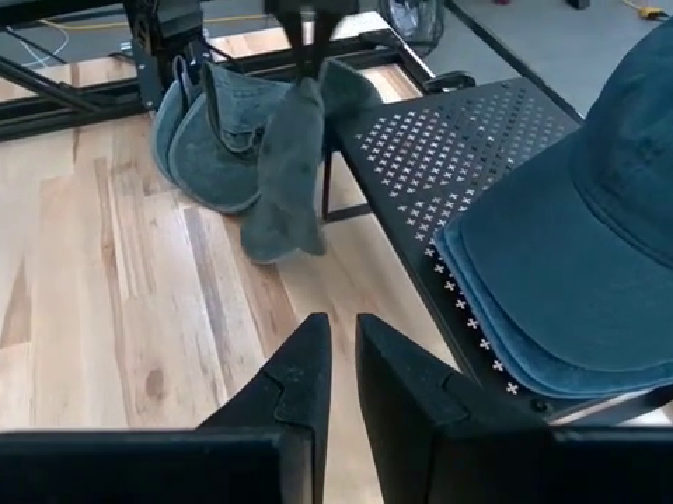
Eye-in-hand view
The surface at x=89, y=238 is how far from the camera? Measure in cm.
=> 53.0 cm.
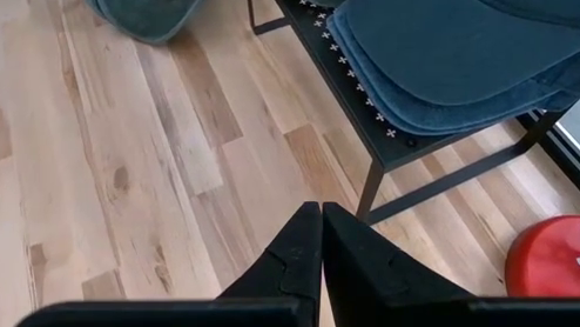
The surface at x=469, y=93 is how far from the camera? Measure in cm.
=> 25.2 cm.
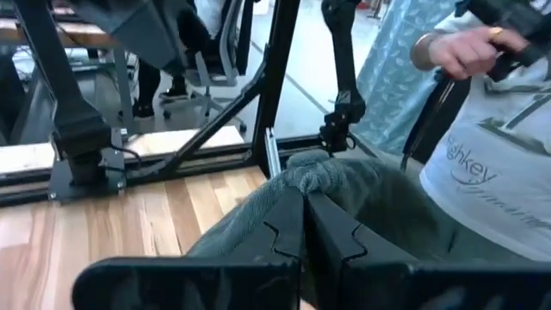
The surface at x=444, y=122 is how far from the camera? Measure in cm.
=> 216.0 cm.
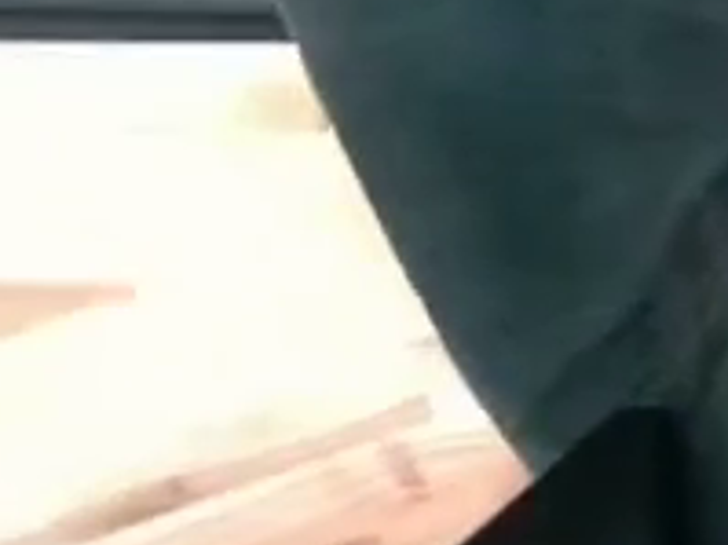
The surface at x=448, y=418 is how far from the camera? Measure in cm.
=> 71.3 cm.
